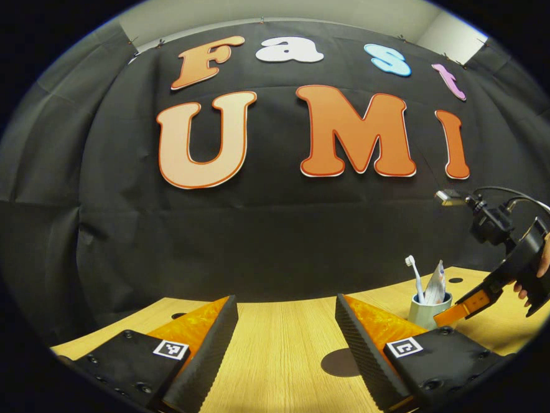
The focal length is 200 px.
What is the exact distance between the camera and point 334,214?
0.526 m

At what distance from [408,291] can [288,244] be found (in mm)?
414

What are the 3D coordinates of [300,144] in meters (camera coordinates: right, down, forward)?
(0.071, -0.197, 0.526)

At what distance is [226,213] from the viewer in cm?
53.7

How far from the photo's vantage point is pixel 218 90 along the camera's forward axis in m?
0.532

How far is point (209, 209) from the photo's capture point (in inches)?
21.19

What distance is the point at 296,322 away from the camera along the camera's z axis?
388 millimetres

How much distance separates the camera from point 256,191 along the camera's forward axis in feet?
1.749

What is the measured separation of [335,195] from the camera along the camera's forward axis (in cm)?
52.6

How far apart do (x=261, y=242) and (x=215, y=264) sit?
16.1cm

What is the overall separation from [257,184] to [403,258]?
0.529 m

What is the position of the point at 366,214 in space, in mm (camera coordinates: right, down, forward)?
(264, 26, 522)

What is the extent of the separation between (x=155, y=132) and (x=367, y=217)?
0.750m

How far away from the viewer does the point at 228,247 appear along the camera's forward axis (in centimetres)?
53.8

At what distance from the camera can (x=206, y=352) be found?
66mm

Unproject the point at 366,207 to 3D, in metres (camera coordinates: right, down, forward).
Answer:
(0.261, 0.001, 0.522)

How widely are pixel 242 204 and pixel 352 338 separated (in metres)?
0.480

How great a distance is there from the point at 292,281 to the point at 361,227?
0.880 ft
